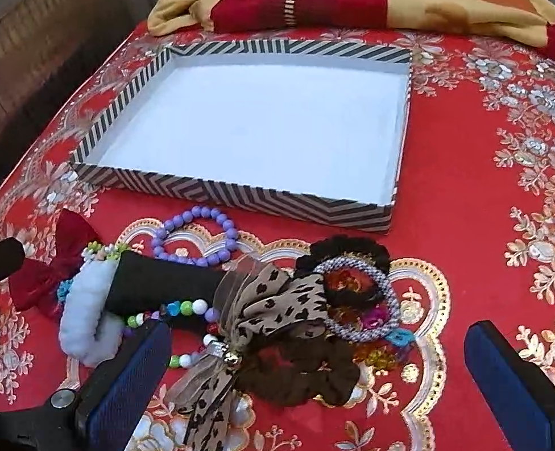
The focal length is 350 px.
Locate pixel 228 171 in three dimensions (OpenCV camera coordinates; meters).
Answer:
(-0.046, -0.049, 0.318)

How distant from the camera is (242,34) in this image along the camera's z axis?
48.5cm

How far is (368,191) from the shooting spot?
0.913 feet

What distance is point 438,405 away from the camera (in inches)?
7.15

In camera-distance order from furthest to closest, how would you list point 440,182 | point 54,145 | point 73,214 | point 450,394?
point 54,145
point 73,214
point 440,182
point 450,394

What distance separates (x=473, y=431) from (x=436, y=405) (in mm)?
32

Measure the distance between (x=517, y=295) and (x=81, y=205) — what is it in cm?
41.4

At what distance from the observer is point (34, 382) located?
0.775 feet

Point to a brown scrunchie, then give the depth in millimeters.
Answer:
(308,369), 199 millimeters

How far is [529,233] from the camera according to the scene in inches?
9.02

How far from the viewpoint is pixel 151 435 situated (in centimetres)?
20.2

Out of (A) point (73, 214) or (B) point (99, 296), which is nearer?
(B) point (99, 296)

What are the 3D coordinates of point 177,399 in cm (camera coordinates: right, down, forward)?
(-6.5, 10.9, 19.6)

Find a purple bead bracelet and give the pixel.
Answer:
(194, 239)

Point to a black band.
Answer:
[172, 281]

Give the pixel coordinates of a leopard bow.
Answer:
(268,304)

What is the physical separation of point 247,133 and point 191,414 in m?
0.26

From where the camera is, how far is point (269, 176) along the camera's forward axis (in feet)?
1.00

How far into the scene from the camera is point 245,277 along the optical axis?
207mm

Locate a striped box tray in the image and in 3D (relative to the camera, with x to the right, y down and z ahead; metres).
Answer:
(217, 196), at (-0.049, -0.023, 0.282)

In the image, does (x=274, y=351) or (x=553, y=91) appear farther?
(x=553, y=91)

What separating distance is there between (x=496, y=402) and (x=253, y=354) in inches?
6.24

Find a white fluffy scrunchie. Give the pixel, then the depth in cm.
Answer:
[86, 310], 22.1 cm
